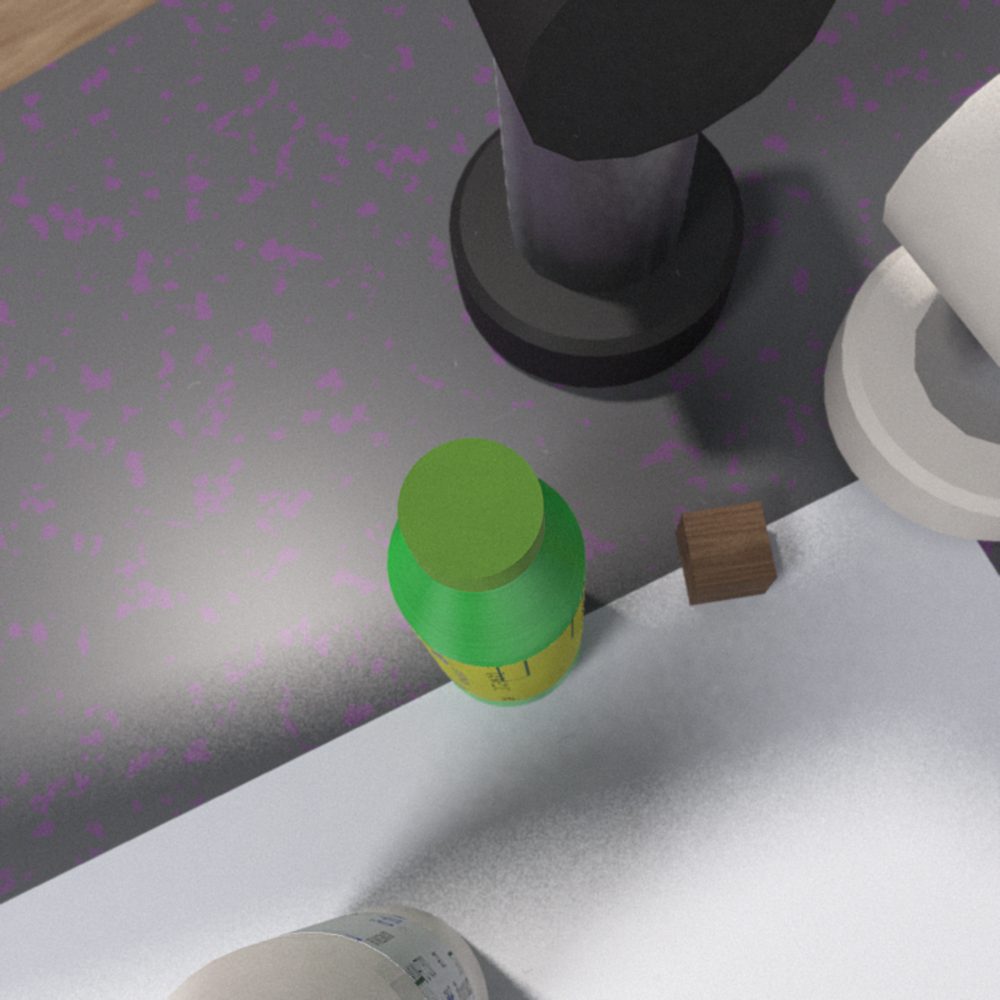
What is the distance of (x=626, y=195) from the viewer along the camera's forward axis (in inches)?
12.54

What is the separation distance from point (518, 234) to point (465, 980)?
220 millimetres

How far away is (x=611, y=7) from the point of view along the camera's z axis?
0.734ft

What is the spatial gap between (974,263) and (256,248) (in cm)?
25.2

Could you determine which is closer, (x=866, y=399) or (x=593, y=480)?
(x=866, y=399)

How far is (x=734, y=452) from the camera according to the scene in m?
0.39

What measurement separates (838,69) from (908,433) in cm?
16.0

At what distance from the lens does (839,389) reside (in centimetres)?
37.1

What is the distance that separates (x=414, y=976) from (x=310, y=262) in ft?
0.86

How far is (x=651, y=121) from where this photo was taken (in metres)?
0.27

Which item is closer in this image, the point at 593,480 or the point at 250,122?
the point at 593,480

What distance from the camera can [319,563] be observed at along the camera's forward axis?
0.39 meters

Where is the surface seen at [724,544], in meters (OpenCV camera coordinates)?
(0.069, 0.014, 0.357)

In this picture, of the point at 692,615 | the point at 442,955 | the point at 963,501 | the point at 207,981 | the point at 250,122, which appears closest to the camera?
the point at 207,981

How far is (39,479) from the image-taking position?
404mm

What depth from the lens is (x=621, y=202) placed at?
0.32m

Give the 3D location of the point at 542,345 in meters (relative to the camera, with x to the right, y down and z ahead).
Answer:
(0.014, -0.050, 0.373)
